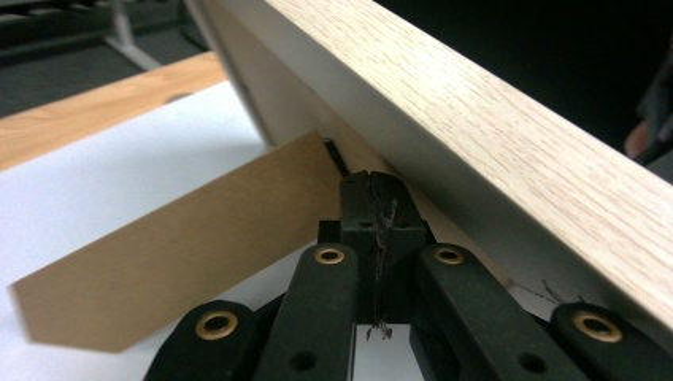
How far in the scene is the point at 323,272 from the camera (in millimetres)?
66

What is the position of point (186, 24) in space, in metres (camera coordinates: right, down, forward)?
(-0.834, -0.924, 1.901)

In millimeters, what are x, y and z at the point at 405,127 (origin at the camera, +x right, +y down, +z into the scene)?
(16, -15, 81)

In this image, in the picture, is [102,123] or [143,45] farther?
[143,45]

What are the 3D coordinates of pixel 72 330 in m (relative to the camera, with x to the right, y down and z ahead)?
(-0.134, 0.071, 0.173)

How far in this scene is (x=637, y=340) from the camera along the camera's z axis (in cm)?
5.3

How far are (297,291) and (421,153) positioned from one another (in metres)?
0.046

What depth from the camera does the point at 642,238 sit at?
2.76 inches

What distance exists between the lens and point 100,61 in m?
1.505

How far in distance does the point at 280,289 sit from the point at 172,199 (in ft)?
0.381

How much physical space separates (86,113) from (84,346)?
265 mm

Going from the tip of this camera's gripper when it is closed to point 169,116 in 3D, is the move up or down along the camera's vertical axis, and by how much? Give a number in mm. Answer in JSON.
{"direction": "up", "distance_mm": 81}

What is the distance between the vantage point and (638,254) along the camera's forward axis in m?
0.069

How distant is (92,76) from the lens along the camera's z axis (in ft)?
4.648

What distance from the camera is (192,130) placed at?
1.083ft

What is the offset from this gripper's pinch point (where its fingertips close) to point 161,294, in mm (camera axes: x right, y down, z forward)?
(-105, 49, 73)

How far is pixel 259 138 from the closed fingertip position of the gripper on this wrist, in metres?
0.248

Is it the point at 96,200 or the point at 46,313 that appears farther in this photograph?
the point at 96,200

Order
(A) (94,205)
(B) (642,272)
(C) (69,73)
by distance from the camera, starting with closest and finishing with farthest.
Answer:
(B) (642,272)
(A) (94,205)
(C) (69,73)

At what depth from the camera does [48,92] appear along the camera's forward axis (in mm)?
1302

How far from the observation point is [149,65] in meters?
1.505

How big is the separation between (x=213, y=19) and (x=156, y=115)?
17.8cm

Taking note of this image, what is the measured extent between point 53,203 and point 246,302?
164mm

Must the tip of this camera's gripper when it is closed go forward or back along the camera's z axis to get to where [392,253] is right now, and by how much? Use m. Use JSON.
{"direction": "back", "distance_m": 0.035}

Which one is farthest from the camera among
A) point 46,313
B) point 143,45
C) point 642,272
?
point 143,45

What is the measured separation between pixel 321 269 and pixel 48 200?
0.277 metres

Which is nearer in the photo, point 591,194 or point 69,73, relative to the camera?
point 591,194
